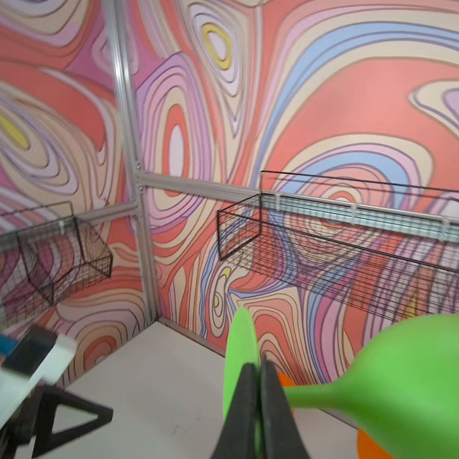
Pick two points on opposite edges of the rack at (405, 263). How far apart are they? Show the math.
Real span ≈ 25.0 cm
Opposite edges: (355, 307), (370, 181)
Span in pixels = √((370 − 355)² + (307 − 181)²) = 127 px
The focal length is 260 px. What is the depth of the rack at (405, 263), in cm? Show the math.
Depth = focal length × real span ÷ span in pixels = 260 × 25.0 ÷ 127 = 51.2 cm
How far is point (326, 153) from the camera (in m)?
0.50
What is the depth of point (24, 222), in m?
0.56
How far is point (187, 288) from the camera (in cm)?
81.5
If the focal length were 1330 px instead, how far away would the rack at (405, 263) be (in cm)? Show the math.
Depth = focal length × real span ÷ span in pixels = 1330 × 25.0 ÷ 127 = 261.8 cm
